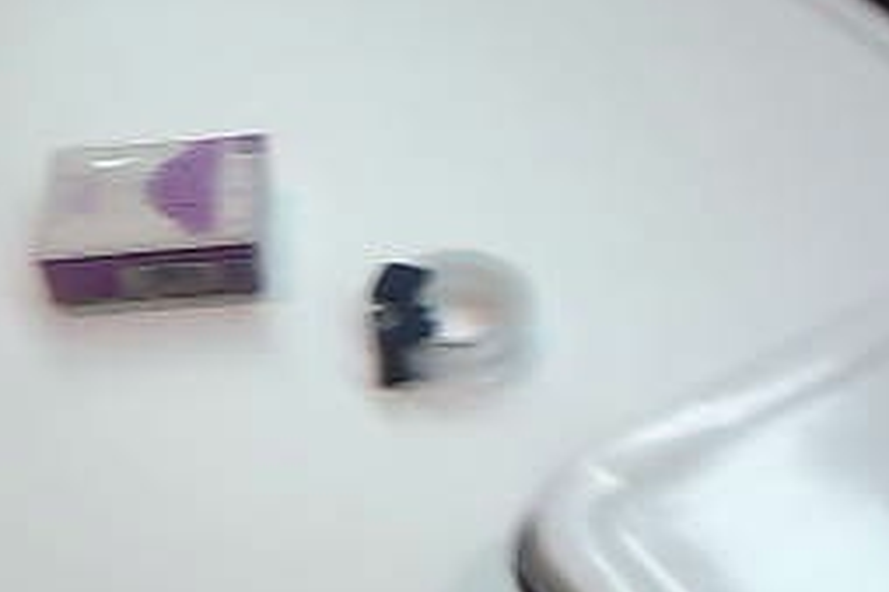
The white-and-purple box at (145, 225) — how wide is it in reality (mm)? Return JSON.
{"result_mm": 79}
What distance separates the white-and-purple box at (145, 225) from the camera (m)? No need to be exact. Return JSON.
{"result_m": 0.56}
